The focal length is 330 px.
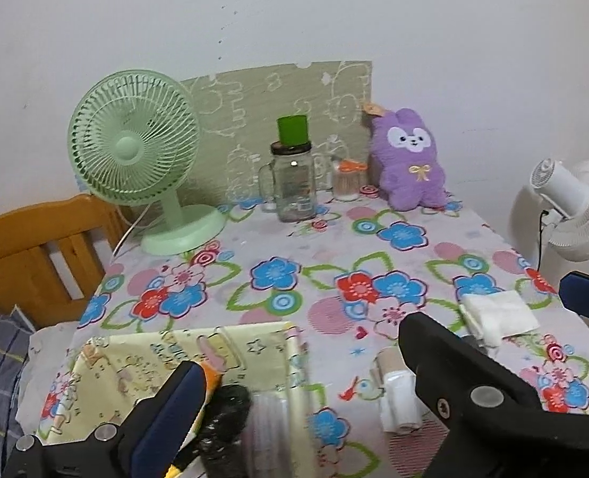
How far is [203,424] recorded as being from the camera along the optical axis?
0.214 meters

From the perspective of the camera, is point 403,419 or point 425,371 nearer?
point 425,371

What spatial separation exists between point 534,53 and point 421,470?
36.35 inches

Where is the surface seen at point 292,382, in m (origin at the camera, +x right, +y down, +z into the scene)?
(-0.003, 0.092, 0.196)

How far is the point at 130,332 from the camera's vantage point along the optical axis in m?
0.395

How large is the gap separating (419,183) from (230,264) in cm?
37.2

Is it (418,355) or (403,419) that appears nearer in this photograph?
(418,355)

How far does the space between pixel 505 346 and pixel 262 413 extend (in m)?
0.272

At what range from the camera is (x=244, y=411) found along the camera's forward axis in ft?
0.764

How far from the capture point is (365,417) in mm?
260

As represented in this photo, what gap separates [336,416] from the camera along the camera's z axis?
0.869 feet

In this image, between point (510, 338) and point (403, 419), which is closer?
point (403, 419)

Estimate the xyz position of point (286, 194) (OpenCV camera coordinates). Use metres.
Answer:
(-0.015, -0.078, 0.578)

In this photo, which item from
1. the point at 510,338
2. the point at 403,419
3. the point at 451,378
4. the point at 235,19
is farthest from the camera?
the point at 235,19

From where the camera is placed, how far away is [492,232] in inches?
19.82

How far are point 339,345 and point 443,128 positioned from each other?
1.920 ft

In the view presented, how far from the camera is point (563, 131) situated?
676 mm

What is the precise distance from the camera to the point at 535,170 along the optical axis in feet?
2.138

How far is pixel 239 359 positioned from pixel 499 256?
421mm

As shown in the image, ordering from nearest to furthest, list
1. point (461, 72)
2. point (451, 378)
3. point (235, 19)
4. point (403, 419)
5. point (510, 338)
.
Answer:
1. point (451, 378)
2. point (403, 419)
3. point (510, 338)
4. point (235, 19)
5. point (461, 72)

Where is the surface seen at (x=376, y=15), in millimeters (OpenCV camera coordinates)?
(150, -467, 544)

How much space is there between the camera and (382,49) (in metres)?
0.583

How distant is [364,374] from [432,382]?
0.841 ft
